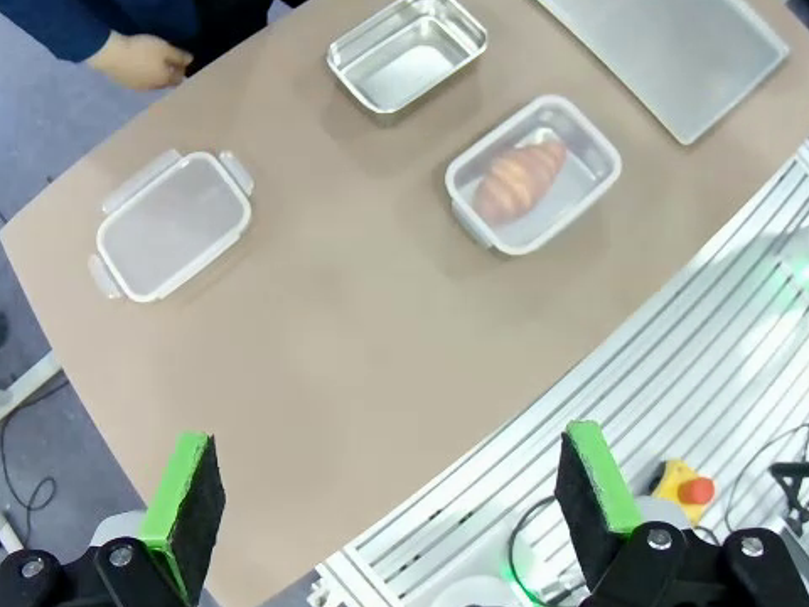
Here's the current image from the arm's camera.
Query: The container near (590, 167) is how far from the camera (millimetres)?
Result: 717 millimetres
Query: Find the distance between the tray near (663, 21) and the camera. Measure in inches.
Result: 31.0 inches
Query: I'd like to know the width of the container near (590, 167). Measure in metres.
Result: 0.142 metres
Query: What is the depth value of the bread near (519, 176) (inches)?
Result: 27.1 inches
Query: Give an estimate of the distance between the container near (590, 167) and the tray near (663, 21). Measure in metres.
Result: 0.297 metres
